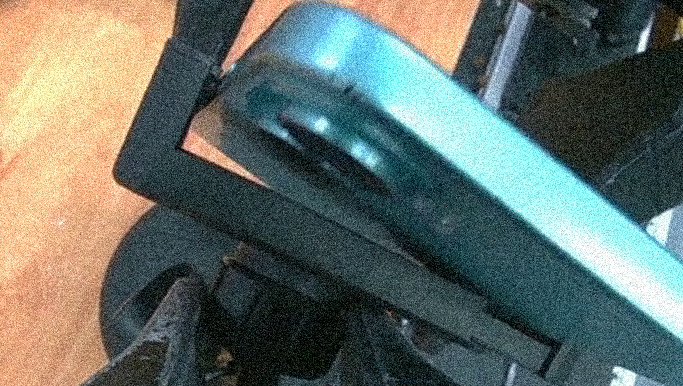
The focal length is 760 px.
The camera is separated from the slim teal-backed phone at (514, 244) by 9 cm.
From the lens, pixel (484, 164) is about 8 cm away.
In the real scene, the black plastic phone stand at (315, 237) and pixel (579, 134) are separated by 7 cm, point to point.
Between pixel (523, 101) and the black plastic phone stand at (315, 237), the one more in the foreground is the black plastic phone stand at (315, 237).
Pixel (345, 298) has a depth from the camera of 13 cm.
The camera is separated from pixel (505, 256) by 9 cm.
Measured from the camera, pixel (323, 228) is 13 cm away.
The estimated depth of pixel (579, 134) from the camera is 17 cm.
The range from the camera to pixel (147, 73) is 43 cm.
